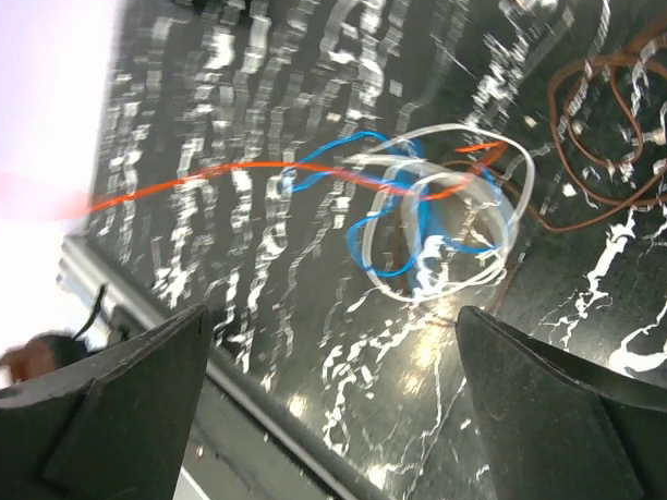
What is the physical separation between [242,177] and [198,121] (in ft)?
0.321

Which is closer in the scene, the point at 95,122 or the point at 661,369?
the point at 661,369

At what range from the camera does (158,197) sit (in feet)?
1.702

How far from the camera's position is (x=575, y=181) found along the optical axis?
0.244m

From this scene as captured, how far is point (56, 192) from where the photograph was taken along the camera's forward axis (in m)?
0.661

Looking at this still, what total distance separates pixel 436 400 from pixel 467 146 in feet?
0.582

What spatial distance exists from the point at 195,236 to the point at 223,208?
0.188 ft

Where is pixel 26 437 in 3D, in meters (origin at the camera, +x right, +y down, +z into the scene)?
(-0.044, 0.027, 0.060)

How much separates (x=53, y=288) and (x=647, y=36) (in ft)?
2.713

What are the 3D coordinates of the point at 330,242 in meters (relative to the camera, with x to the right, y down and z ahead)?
(-0.002, -0.006, 0.357)

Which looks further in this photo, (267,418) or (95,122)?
(95,122)

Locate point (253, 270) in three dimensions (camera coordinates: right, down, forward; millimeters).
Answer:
(-78, 20, 416)

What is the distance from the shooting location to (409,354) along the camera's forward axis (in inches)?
12.34

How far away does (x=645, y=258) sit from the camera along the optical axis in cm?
22.5

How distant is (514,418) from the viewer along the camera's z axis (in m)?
0.100

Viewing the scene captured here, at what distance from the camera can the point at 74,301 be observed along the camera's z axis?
2.206 feet

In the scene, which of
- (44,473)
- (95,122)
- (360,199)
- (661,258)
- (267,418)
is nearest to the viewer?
(44,473)

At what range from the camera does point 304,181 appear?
37.4 cm

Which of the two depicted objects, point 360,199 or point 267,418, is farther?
point 267,418

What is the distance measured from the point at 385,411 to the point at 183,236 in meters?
0.300

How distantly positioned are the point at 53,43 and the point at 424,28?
54.1 cm

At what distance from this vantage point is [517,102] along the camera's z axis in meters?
0.264

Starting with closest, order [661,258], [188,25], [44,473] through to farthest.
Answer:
[44,473] → [661,258] → [188,25]
